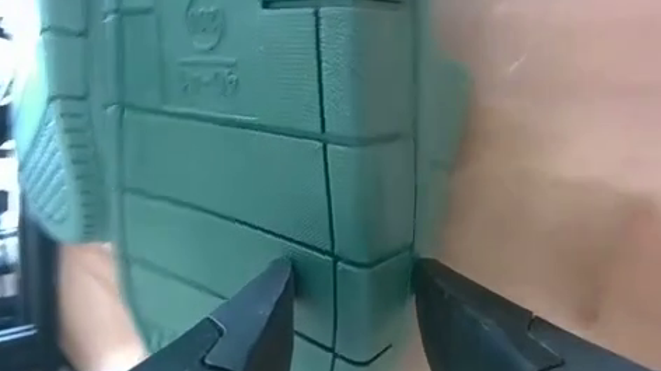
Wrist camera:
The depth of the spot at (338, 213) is 10 cm.
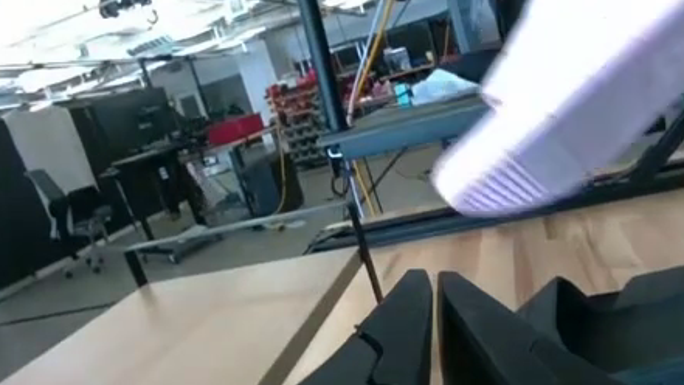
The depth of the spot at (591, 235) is 58 cm.
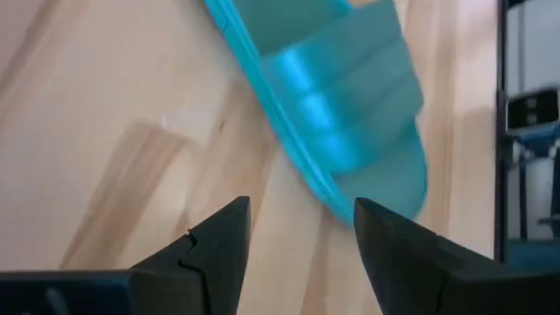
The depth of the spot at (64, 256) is 13 cm.
